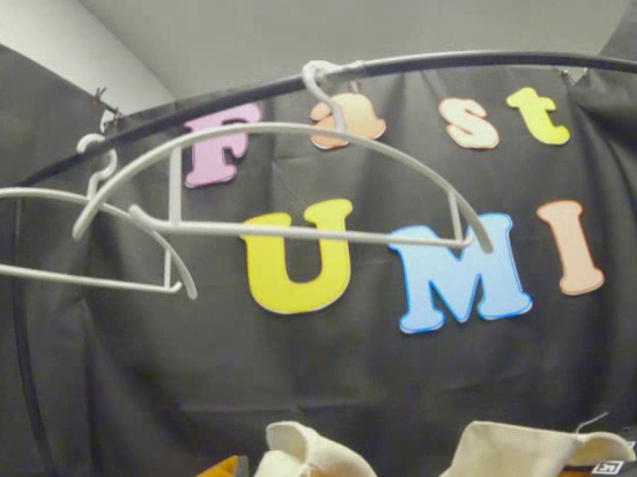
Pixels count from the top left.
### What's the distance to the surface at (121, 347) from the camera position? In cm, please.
Roughly 87.4cm

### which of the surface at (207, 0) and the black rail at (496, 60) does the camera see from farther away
The surface at (207, 0)

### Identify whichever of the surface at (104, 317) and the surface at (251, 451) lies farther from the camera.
The surface at (104, 317)

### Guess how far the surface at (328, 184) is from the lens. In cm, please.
Roughly 104.7cm

